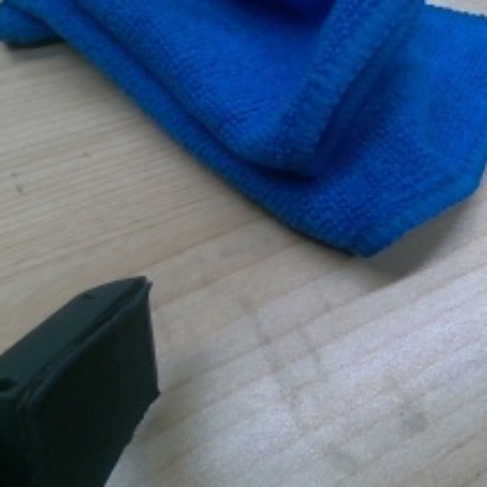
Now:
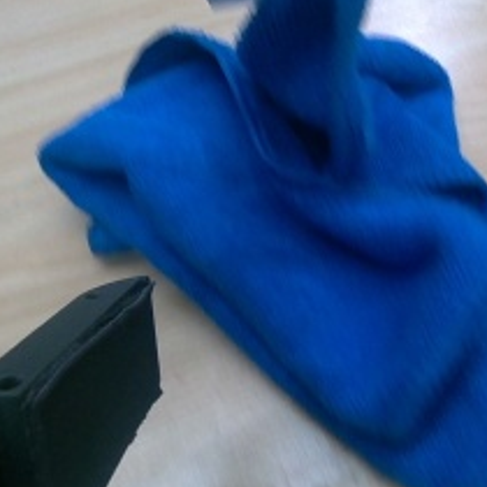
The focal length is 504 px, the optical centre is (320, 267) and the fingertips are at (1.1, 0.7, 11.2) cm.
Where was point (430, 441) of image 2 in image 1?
[341, 179]
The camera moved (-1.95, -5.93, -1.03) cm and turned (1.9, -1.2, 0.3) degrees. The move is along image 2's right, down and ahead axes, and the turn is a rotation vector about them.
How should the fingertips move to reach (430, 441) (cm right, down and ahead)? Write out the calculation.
Same point in image 1: (341, 179)
Lens distortion: small
Without the rotation = (341, 179) rotated by (-1.9, 1.2, -0.3) degrees = (351, 196)
Shift in y = 196 - 441 = -245 px
Pixels from centre = 196 - 267 = -71 px
Depth = (focal length * move down - pixels from centre * move ahead) / shift = (504 * (-5.93) - (-71) * (-1.03)) / (-245) = (-2988.72 - 73.13) / (-245) = -3061.85 / (-245) = 12.5 cm
Right of the camera = (x - centre x) * depth / focal length = (430 - 320) * 12.5 / 504 = 2.7 cm
Down from the camera = (y - centre y) * depth / focal length = (441 - 267) * 12.5 / 504 = 4.3 cm
Offset = (right, down, depth) - fingertips = (2.7, 4.3, 12.5) - (1.1, 0.7, 11.2) = (1.6, 3.6, 1.3) cm
Between the fingers? no
